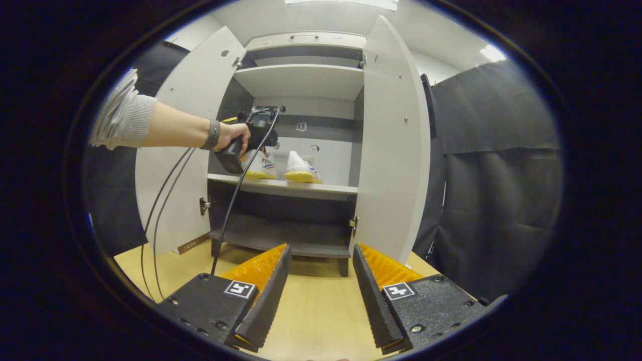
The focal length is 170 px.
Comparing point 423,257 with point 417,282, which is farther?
point 423,257

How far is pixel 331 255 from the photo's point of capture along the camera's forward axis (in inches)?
15.55

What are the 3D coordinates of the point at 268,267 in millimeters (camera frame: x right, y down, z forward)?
(-41, 72, 102)

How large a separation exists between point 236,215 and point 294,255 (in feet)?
1.007

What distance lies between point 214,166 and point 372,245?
54.1cm

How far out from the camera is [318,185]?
1.379ft

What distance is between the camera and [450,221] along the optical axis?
0.858 m

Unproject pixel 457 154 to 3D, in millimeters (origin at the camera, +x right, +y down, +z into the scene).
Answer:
(945, -235, 802)

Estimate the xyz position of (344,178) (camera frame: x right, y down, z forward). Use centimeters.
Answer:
(9.7, -3.1, 70.3)

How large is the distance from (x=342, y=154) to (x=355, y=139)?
11.0 cm

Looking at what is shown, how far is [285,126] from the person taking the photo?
686 mm

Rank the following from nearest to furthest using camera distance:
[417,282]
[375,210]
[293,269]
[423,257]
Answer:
[417,282] < [375,210] < [293,269] < [423,257]

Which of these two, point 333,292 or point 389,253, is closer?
point 389,253

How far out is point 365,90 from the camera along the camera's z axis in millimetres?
399

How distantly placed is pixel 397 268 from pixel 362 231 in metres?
0.266

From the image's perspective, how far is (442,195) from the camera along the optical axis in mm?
954

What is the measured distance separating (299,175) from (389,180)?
0.218 m

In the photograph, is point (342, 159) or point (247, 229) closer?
point (247, 229)

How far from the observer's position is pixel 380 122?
0.991 ft

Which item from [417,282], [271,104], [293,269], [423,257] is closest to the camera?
[417,282]

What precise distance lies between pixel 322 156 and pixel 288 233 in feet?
1.297

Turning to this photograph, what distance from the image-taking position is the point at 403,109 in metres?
0.201

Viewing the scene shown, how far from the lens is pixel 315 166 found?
700 mm
